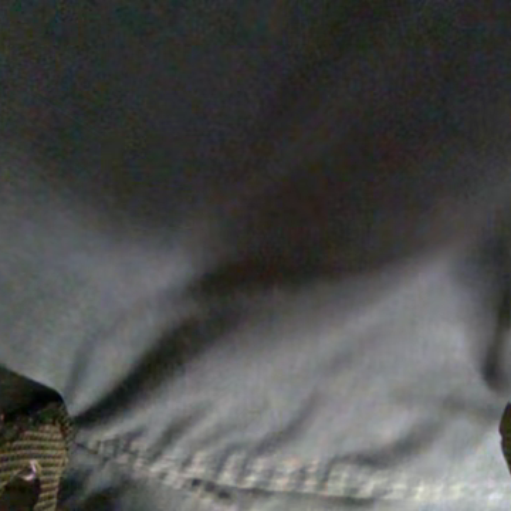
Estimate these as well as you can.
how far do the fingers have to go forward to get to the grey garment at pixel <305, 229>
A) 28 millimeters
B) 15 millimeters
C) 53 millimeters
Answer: B
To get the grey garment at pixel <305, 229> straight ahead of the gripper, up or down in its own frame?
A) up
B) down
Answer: A
